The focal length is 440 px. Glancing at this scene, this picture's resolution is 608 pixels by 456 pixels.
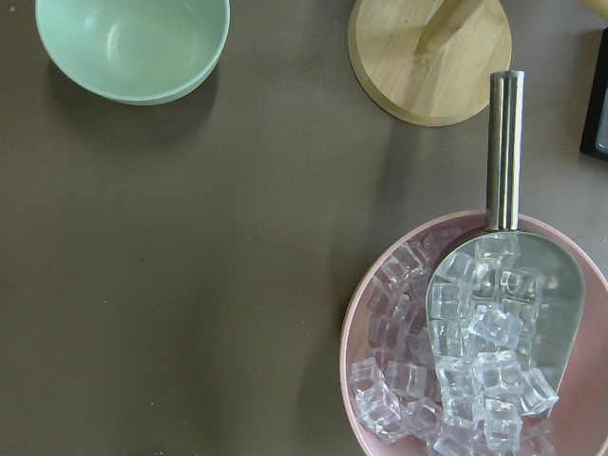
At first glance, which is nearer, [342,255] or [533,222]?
[533,222]

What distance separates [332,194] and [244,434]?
0.211 m

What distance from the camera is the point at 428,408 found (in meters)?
0.313

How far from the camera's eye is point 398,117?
390 mm

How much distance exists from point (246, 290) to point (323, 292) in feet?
0.213

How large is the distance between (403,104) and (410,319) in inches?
7.23

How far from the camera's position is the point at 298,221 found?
37.5 centimetres

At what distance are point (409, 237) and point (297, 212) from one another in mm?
120

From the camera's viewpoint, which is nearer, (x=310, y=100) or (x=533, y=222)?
(x=533, y=222)

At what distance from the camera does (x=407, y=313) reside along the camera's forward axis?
1.108 feet

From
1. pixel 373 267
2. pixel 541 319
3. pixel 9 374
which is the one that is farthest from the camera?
pixel 9 374

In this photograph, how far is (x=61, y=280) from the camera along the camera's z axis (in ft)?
1.144

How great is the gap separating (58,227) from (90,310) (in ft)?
0.233

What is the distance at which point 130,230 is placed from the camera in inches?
14.09

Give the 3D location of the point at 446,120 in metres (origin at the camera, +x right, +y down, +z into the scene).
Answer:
(0.125, -0.094, 0.389)

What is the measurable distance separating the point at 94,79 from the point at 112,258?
139 millimetres

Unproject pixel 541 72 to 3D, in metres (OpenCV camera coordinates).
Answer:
(0.223, -0.145, 0.412)

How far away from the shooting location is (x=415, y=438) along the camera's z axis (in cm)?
33.2

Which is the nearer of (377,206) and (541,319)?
(541,319)

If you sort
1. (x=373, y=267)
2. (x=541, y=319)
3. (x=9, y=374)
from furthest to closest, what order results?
(x=9, y=374) > (x=541, y=319) > (x=373, y=267)

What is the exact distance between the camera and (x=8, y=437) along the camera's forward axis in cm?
33.6

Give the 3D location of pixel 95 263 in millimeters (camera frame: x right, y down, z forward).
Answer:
(-168, 30, 353)

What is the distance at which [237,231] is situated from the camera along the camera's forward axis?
0.368 metres
